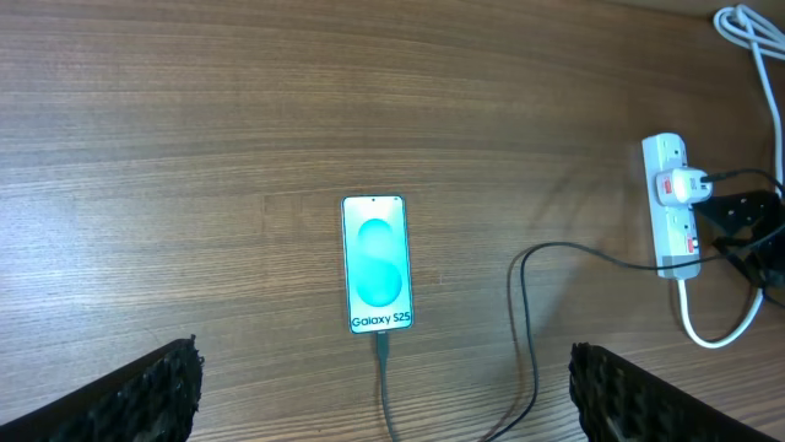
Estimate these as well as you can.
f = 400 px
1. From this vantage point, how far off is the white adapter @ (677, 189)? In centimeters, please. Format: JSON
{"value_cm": 51.8}
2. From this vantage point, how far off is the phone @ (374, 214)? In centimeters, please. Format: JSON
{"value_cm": 43.6}
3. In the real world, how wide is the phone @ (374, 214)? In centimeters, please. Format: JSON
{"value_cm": 7.0}
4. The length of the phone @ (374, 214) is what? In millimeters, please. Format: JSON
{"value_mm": 144}
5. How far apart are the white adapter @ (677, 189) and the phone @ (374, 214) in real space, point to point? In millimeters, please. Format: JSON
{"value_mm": 405}
